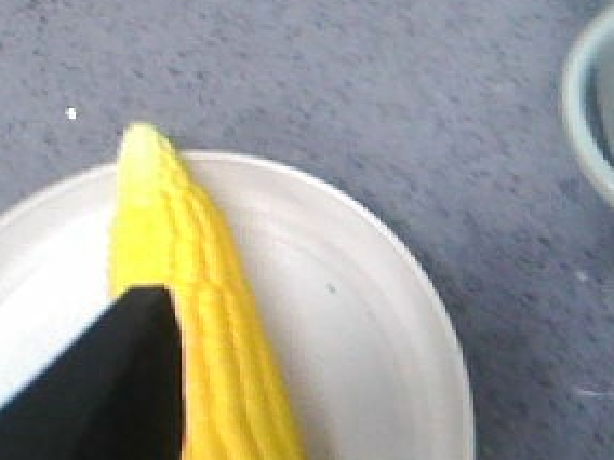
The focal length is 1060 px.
Who's closer to the camera, the point at (x=251, y=413) or the point at (x=602, y=18)?
the point at (x=602, y=18)
how far away is the point at (x=506, y=18) from the camera in this shot
In centimetres, please.
41.4 centimeters
the point at (x=135, y=441) or the point at (x=165, y=191) nearer to camera
the point at (x=135, y=441)
What's the distance between the point at (x=135, y=441) and the point at (x=165, y=191)? In centimetres, please.
25.9 centimeters
what's the real distance the point at (x=602, y=18) to the point at (x=310, y=124)
In centimetres, please.
16.0 centimeters
Work out how far the point at (x=262, y=197) is from the camera's viewpoint. In centimetres, please.
38.3 centimeters
